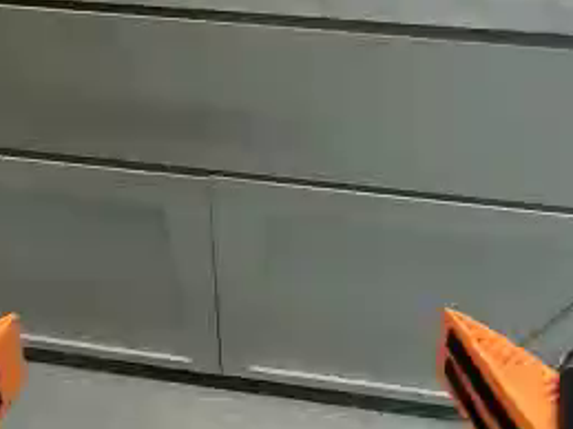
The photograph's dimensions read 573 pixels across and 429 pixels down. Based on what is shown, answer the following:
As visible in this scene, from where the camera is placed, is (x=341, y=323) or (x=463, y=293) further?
(x=341, y=323)

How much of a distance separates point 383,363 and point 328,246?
0.317m

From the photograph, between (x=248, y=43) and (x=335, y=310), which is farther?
(x=335, y=310)

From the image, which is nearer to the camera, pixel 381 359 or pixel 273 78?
pixel 273 78

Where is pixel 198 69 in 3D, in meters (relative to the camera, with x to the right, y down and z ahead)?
(-0.065, -0.106, 0.380)

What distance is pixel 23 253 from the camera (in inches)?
24.97

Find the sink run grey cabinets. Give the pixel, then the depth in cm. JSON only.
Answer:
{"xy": [228, 102], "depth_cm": 40.8}

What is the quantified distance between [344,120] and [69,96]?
0.221 metres

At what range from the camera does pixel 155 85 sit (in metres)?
0.396

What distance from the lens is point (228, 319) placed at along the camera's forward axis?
2.397 ft

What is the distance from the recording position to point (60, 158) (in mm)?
486

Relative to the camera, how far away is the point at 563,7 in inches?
12.78

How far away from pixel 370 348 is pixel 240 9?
1.820 ft

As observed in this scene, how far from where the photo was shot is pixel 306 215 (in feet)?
1.735

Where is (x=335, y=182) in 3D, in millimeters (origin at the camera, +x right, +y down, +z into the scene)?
(42, -29, 485)

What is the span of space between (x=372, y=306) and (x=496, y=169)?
0.852 ft

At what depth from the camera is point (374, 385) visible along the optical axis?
34.18 inches

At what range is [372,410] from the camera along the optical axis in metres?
0.929
